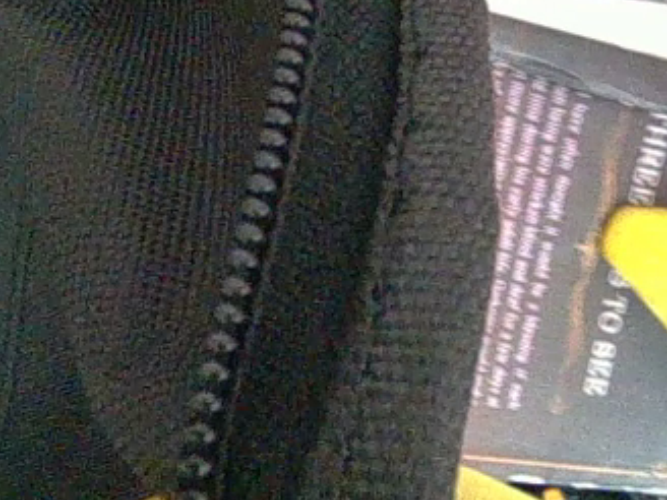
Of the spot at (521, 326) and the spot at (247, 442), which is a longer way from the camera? the spot at (521, 326)
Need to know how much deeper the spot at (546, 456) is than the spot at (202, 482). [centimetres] ~17.9 cm
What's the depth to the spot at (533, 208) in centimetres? ~22.7 cm
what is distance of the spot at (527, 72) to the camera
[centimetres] ~21.6 cm
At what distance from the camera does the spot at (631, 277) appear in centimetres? ~22.8 cm
